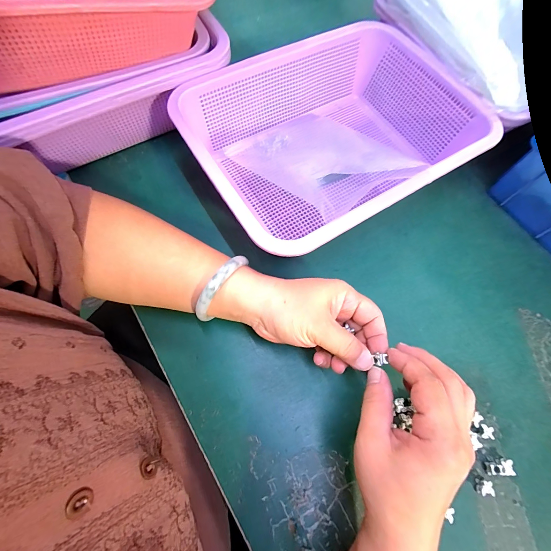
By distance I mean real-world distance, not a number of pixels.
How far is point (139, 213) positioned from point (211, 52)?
0.194 meters

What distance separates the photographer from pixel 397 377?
10.96 inches

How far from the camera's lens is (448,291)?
12.30 inches

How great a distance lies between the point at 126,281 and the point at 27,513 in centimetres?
15.2

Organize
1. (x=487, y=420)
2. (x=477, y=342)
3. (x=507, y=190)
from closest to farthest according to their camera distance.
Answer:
1. (x=487, y=420)
2. (x=477, y=342)
3. (x=507, y=190)

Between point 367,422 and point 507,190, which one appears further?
point 507,190

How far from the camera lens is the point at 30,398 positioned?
146 mm

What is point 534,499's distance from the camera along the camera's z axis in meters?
0.243

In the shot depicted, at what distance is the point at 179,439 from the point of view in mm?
282

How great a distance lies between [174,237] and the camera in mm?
247

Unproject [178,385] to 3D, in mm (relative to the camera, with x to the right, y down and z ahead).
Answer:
(-90, 102, 260)

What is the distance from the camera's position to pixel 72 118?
0.262 meters

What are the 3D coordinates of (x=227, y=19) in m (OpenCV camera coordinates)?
(-0.084, -0.446, 0.487)

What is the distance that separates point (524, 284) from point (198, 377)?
373 mm

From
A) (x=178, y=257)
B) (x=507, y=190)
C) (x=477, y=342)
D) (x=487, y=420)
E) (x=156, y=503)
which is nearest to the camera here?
(x=156, y=503)

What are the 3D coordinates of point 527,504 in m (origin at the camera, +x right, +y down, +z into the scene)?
(0.217, 0.198, 0.241)

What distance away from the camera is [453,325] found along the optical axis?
299 mm

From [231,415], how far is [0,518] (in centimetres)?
15.4

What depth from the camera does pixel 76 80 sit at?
0.866 feet

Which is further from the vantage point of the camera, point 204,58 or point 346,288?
point 204,58

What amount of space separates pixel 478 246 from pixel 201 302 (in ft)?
1.083

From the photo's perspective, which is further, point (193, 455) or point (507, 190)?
point (507, 190)

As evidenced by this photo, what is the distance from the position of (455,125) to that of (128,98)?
1.195 ft
